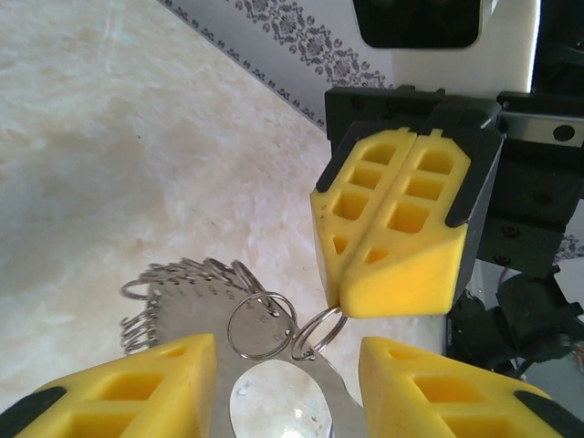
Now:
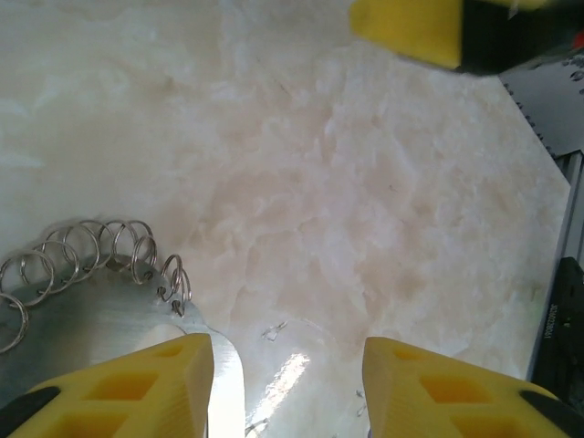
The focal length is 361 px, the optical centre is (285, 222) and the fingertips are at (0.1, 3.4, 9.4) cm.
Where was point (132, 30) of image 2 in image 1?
[110, 216]
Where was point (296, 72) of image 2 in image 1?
[219, 210]
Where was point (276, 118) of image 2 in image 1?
[214, 245]
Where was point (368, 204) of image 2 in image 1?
[290, 285]
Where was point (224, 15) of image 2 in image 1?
[165, 188]
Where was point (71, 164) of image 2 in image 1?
[91, 312]
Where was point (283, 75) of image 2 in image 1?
[211, 214]
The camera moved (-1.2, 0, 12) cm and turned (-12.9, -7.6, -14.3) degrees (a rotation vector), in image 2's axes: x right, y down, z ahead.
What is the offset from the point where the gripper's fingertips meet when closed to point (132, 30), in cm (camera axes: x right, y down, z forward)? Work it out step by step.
In image 1: (110, 216)
Lens distortion: small
Corrected for the turn = (110, 216) rotated by (12.9, 7.6, 14.3) degrees = (176, 99)
Shift in y = 99 - 30 = 69 px
Pixels from centre = 99 - 222 = -123 px
Depth = (focal length × move down - pixels from centre × move ahead) / shift = (361 × 0 - (-123) × 12) / 69 = (0 - (-1476)) / 69 = 1476 / 69 = 21.4 cm
Right of the camera ≈ -9.2 cm
Down from the camera ≈ -11.5 cm
From the fingertips = (right, down, depth) - fingertips = (-9.2, -11.5, 21.4) - (0.1, 3.4, 9.4) = (-9.3, -14.9, 12.0) cm
Between the fingers? no
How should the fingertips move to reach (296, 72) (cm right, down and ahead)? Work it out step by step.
In image 1: (219, 210)
Lens distortion: small
Corrected for the turn = (219, 210) rotated by (12.9, 7.6, 14.3) degrees = (281, 118)
Shift in y = 118 - 72 = 46 px
Pixels from centre = 118 - 222 = -104 px
Depth = (focal length × move down - pixels from centre × move ahead) / shift = (361 × 0 - (-104) × 12) / 46 = (0 - (-1248)) / 46 = 1248 / 46 = 27.1 cm
Right of the camera = (x - centre x) × depth / focal length = (296 - 285) × 27.1 / 361 = 0.8 cm
Down from the camera = (y - centre y) × depth / focal length = (72 - 222) × 27.1 / 361 = -11.3 cm
From the fingertips = (right, down, depth) - fingertips = (0.8, -11.3, 27.1) - (0.1, 3.4, 9.4) = (0.7, -14.7, 17.7) cm
Between the fingers? no
